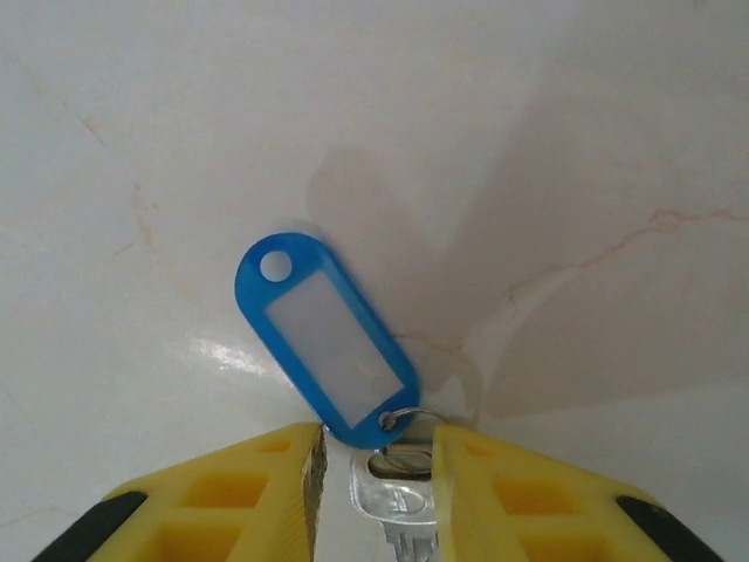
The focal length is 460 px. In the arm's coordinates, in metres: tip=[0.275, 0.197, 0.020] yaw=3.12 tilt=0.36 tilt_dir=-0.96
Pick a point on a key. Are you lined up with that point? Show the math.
Key: pixel (398, 498)
Where the gripper would land: (383, 433)
Gap right in the image ≈ 0.003 m
Gap up in the image ≈ -0.016 m
Image right, in the arm's axes = (cos(yaw), sin(yaw)) = (cos(3.12), sin(3.12)) = (-1.000, 0.022)
Image up, in the arm's axes = (-sin(yaw), cos(yaw)) = (-0.022, -1.000)
Move = gap right × image right + gap up × image up = 0.003 × (-1.000, 0.022) + (-0.016) × (-0.022, -1.000) = (-0.003, 0.016) m
Goal = tip + move = (0.275, 0.197) + (-0.003, 0.016) = (0.272, 0.213) m
Length of the move = √((-0.003)² + 0.016²) = 0.016 m
Lined up (within 0.02 m)? 0.016 < 0.02, so yes
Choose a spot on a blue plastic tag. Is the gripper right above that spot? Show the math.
Blue plastic tag: pixel (325, 340)
Where the gripper would land: (383, 433)
Gap right in the image ≈ -0.014 m
Gap up in the image ≈ 0.019 m
Image right, in the arm's axes = (cos(yaw), sin(yaw)) = (cos(3.12), sin(3.12)) = (-1.000, 0.022)
Image up, in the arm's axes = (-sin(yaw), cos(yaw)) = (-0.022, -1.000)
Move = gap right × image right + gap up × image up = -0.014 × (-1.000, 0.022) + 0.019 × (-0.022, -1.000) = (0.014, -0.019) m
Goal = tip + move = (0.275, 0.197) + (0.014, -0.019) = (0.289, 0.178) m
Length of the move = √(0.014² + (-0.019)²) = 0.024 m
Lined up (within 0.02 m)? 0.024 ≥ 0.02, so no
